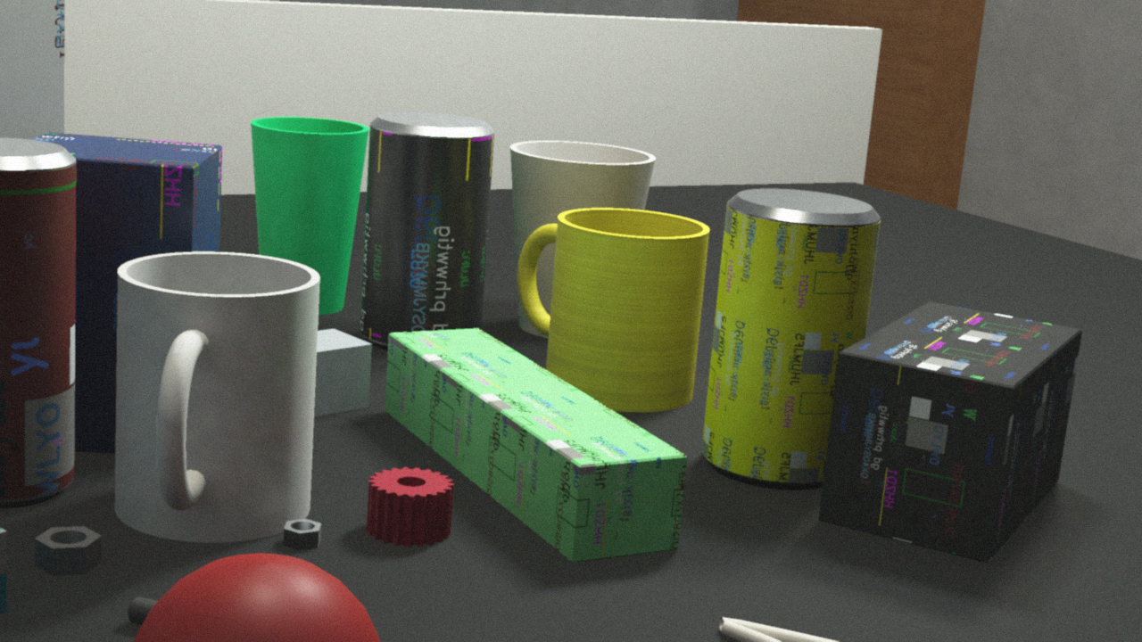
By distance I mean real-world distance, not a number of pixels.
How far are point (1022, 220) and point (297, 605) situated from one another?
13.007 ft

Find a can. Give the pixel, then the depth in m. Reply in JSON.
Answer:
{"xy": [425, 224], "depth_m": 0.854}

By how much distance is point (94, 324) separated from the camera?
2.211 feet

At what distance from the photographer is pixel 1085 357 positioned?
989 mm

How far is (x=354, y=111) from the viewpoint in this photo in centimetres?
132.2

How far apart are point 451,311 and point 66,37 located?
48.4 centimetres

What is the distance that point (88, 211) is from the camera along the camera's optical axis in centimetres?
66.3

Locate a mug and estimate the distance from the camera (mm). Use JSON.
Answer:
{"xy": [228, 399], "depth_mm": 592}

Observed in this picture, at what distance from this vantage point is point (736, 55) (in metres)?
1.502

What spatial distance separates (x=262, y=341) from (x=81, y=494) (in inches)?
4.37

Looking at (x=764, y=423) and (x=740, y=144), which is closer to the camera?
(x=764, y=423)

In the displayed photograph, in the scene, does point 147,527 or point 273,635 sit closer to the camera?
point 273,635

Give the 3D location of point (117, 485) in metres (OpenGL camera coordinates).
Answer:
(-0.171, -0.062, -0.620)

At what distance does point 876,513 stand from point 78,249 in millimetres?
340

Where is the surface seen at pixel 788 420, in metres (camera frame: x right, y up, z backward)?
(0.092, -0.042, -0.699)

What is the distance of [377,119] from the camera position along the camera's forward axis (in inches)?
34.01

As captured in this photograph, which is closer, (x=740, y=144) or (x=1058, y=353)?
(x=1058, y=353)

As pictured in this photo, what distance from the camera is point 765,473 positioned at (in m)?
0.706

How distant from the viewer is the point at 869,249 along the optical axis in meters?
0.695
